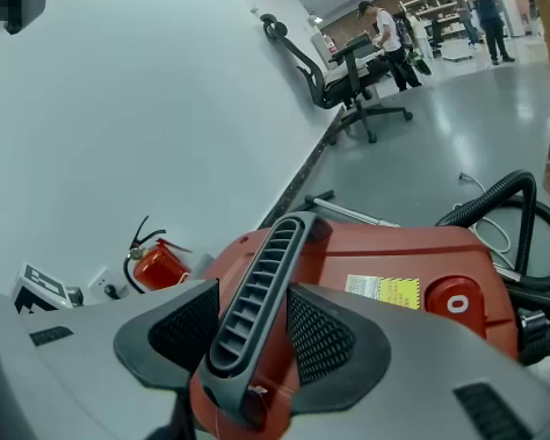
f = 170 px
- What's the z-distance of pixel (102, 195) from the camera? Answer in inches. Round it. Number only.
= 15
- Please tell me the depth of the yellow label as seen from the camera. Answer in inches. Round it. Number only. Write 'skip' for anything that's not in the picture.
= 4
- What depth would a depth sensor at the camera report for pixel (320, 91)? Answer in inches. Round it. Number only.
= 39
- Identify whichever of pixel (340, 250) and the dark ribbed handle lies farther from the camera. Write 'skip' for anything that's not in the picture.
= pixel (340, 250)
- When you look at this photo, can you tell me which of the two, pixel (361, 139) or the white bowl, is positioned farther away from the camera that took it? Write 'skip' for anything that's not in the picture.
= skip
